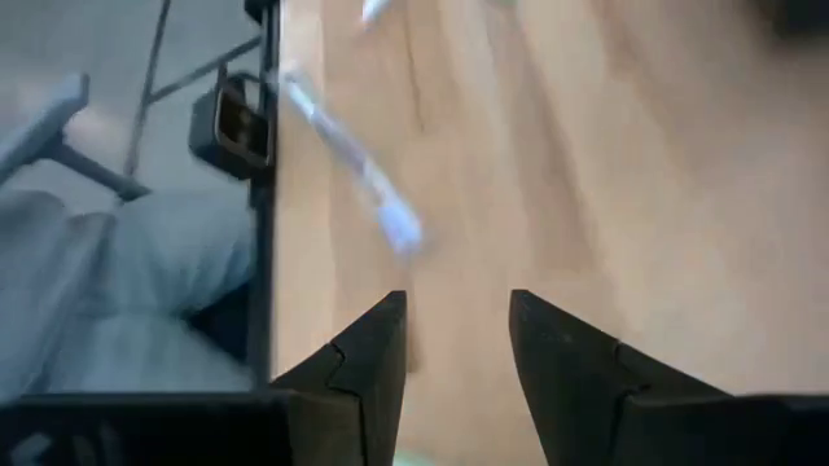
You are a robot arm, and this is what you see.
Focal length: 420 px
**Question:** distance left right from fingers to the toothbrush seen at (398, 219)? Roughly is fine.
**Answer:** left: 2 cm

**Question:** Work out how far the toothbrush seen at (398, 219) is from the camera's viewpoint. Roughly is fine.
**Answer:** approx. 22 cm

